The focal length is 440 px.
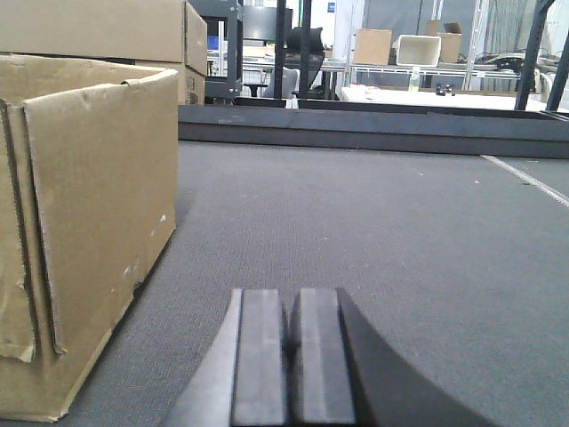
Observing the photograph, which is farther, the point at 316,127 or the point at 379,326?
the point at 316,127

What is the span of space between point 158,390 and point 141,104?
0.23 meters

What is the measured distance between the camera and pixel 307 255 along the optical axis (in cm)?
50.0

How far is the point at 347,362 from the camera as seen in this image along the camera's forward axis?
8.6 cm

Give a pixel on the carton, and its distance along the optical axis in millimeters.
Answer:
(90,205), 288 millimeters

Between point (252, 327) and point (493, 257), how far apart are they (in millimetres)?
491

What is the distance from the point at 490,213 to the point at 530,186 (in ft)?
0.61

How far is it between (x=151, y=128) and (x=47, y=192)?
0.18 meters

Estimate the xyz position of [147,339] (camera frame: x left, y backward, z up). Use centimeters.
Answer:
(11.0, -35.6, -11.3)

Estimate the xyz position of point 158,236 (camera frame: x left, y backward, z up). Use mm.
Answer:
(134, -470, -40)

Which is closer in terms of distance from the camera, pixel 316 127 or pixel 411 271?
pixel 411 271

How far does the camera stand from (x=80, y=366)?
0.30m

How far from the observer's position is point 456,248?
1.748 ft

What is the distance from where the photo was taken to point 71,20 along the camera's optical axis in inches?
37.42

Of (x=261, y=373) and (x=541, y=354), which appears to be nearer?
(x=261, y=373)

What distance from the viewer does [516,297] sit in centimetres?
43.6

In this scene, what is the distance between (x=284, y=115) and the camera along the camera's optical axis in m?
0.96

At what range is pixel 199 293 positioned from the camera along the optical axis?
1.379ft
